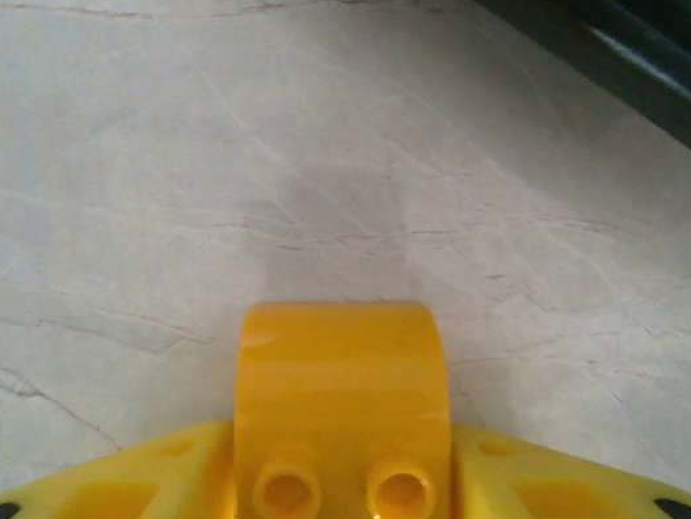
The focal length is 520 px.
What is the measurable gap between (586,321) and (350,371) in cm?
4.7

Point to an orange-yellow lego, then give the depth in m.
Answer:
[341,397], 0.074 m

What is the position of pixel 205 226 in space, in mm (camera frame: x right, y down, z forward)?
(-25, -6, 90)

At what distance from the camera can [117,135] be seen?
88mm

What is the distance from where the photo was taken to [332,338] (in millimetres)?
79

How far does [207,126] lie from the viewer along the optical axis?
0.09 meters

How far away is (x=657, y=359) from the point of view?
3.73 inches

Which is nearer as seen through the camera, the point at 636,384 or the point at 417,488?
the point at 417,488

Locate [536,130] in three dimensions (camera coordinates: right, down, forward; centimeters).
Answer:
(3.4, -2.3, 9.2)

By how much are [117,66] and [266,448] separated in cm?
6.8

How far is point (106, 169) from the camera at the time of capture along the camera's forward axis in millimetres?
88

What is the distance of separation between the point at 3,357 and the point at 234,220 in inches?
1.88

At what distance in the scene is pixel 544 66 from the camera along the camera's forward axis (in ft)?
0.30

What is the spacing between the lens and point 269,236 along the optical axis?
9.0 centimetres

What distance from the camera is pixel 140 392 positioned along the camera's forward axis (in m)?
0.09

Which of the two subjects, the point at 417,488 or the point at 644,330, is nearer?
the point at 417,488

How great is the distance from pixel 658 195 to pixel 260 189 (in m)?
0.07

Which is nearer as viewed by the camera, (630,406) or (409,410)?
(409,410)
